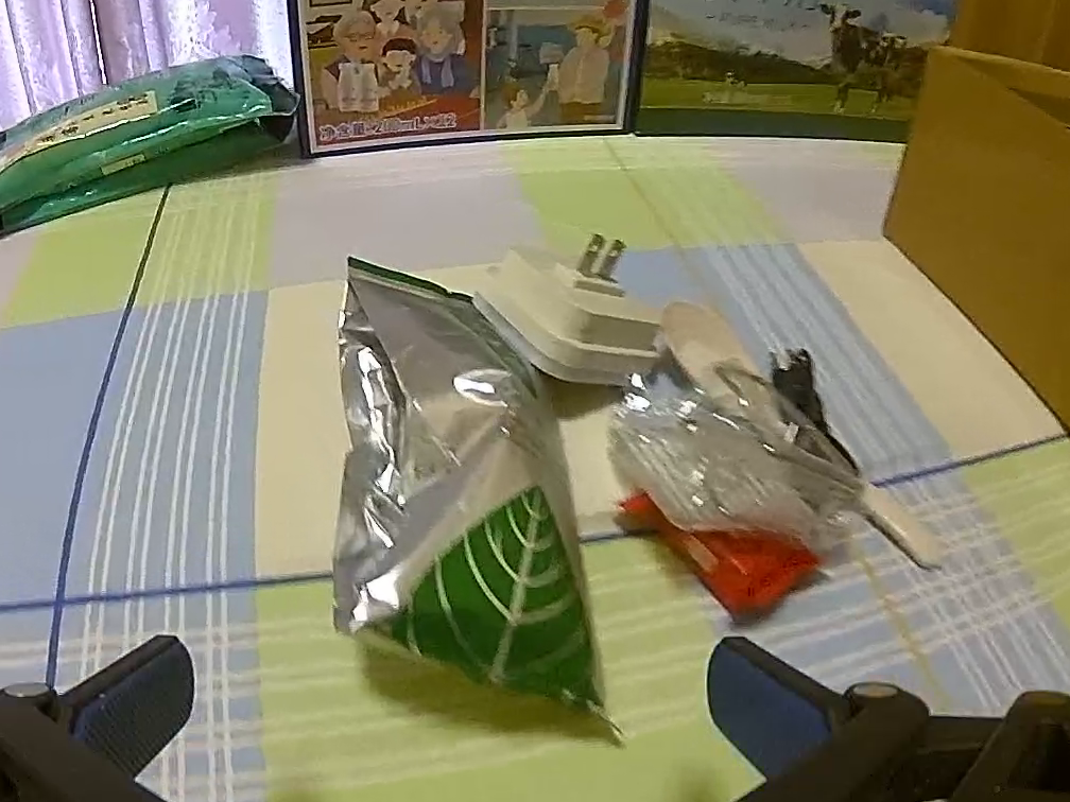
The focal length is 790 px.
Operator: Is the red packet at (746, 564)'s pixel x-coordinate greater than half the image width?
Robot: yes
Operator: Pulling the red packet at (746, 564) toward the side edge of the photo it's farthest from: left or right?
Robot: left
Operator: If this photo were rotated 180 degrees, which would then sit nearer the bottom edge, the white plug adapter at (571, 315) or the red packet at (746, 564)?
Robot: the white plug adapter
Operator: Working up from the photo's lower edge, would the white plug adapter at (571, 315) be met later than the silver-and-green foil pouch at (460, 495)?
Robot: yes
